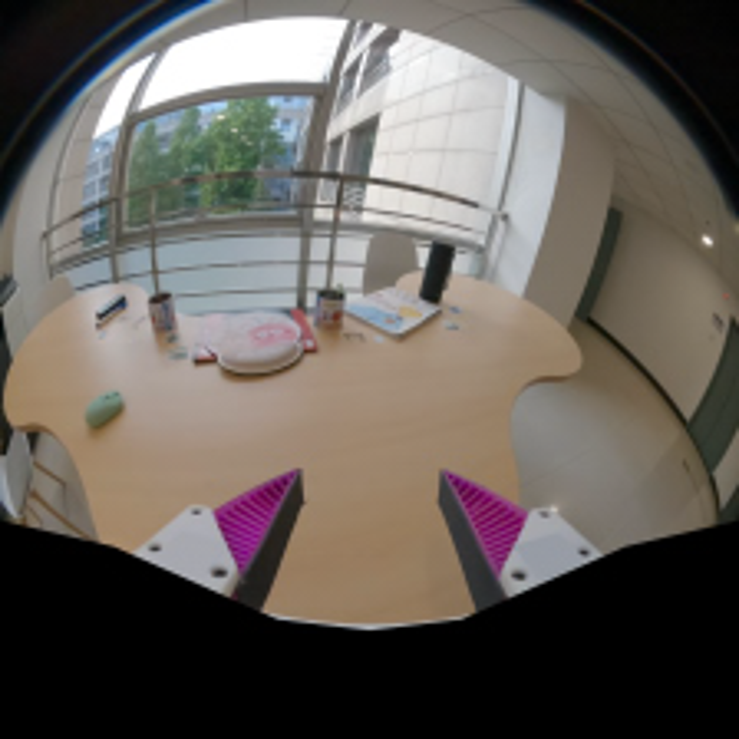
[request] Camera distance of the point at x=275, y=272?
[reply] approx. 74.8 in
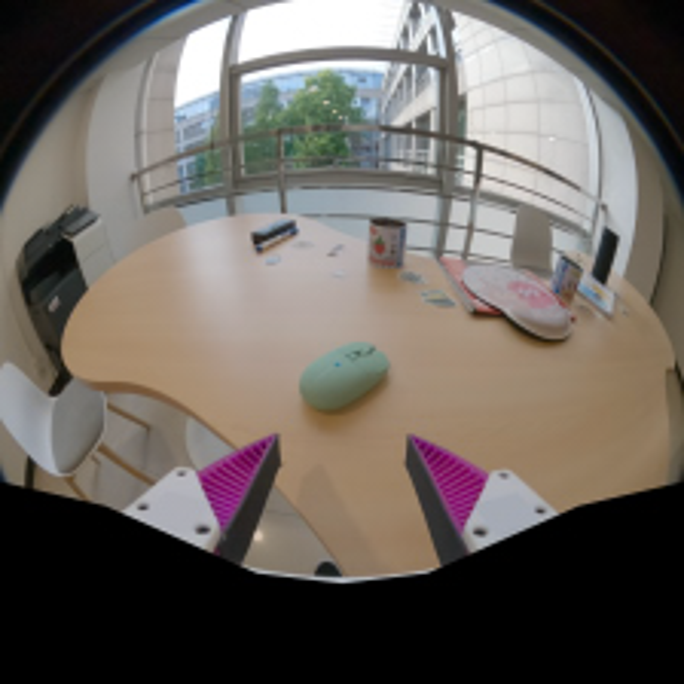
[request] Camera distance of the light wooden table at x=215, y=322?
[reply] approx. 14.5 in
